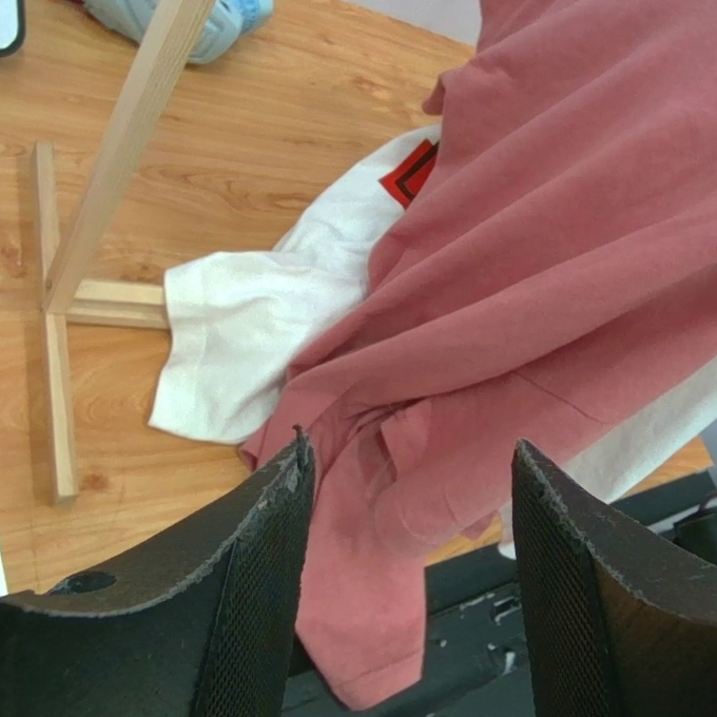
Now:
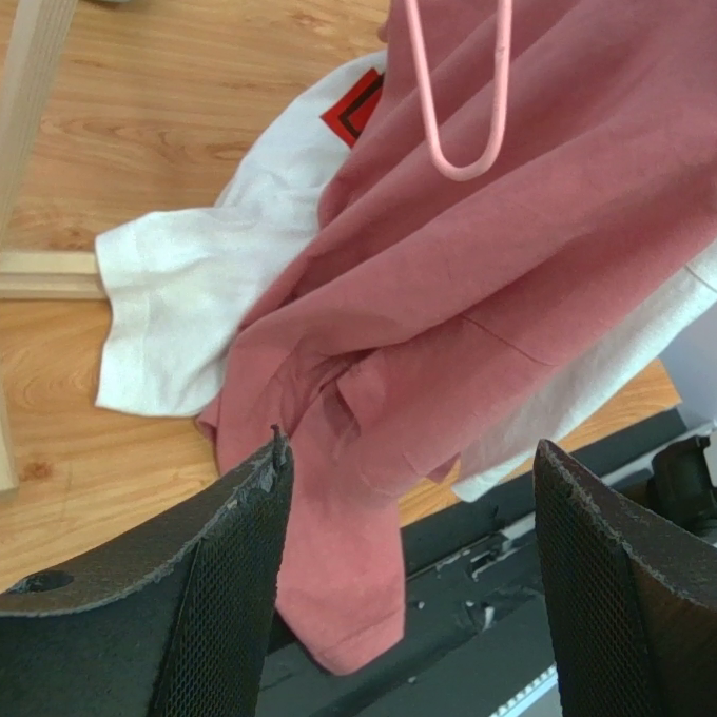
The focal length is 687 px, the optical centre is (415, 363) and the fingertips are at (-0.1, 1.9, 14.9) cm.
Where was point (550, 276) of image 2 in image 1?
[604, 341]
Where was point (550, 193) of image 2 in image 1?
[609, 269]
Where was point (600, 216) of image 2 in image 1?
[657, 291]
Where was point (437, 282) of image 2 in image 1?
[492, 341]
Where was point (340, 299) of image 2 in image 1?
[394, 353]
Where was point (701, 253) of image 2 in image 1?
out of view
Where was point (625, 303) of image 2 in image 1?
[680, 369]
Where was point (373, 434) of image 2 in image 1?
[412, 479]
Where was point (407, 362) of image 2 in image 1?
[452, 410]
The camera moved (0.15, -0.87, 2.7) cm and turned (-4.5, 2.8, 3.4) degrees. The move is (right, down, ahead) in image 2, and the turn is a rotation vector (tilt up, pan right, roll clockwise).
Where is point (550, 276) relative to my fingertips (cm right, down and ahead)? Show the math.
In image 1: (604, 341)
Lens distortion: too large to triangulate
Depth ~ 33.8 cm
Right of the camera = (x - centre x) * depth / focal length = (550 - 415) * 33.8 / 687 = 6.6 cm
Down from the camera = (y - centre y) * depth / focal length = (276 - 363) * 33.8 / 687 = -4.3 cm
From the fingertips = (right, down, depth) - fingertips = (6.6, -4.3, 33.8) - (-0.1, 1.9, 14.9) = (6.7, -6.2, 18.9) cm
Between the fingers? no
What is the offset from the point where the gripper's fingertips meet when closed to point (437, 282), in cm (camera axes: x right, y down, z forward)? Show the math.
In image 1: (492, 341)
Lens distortion: too large to triangulate
Depth ~ 35.3 cm
Right of the camera = (x - centre x) * depth / focal length = (437 - 415) * 35.3 / 687 = 1.1 cm
Down from the camera = (y - centre y) * depth / focal length = (282 - 363) * 35.3 / 687 = -4.2 cm
From the fingertips = (right, down, depth) - fingertips = (1.1, -4.2, 35.3) - (-0.1, 1.9, 14.9) = (1.2, -6.1, 20.4) cm
Between the fingers? no
